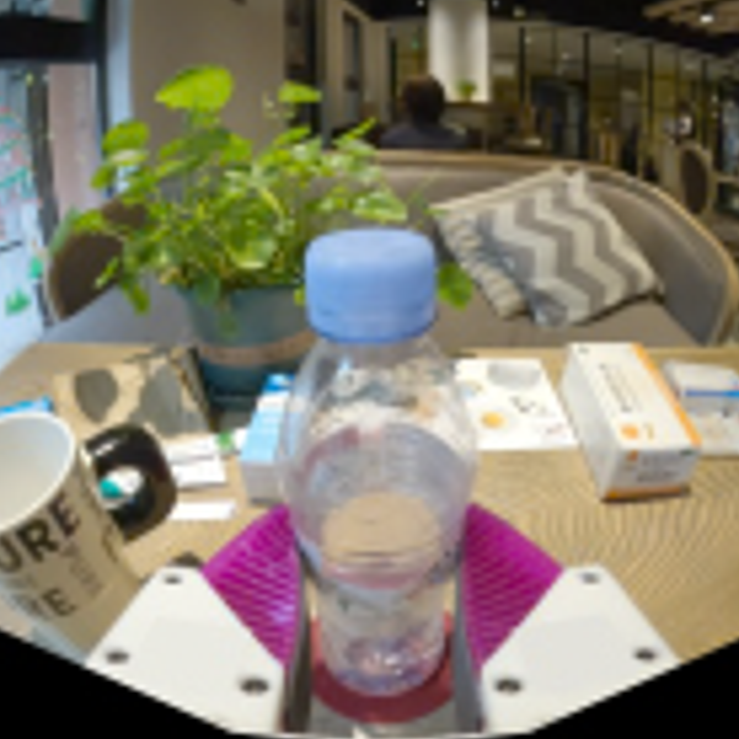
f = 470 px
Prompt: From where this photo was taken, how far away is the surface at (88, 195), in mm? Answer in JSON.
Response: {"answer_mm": 1403}

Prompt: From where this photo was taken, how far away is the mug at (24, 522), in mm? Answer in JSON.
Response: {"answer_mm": 135}

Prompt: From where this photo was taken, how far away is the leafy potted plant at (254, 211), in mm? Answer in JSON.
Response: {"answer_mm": 327}

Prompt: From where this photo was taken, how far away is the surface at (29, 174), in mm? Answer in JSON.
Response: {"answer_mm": 1067}

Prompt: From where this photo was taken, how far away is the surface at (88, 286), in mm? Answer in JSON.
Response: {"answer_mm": 1126}

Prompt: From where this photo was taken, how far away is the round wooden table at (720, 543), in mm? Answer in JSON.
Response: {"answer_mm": 246}

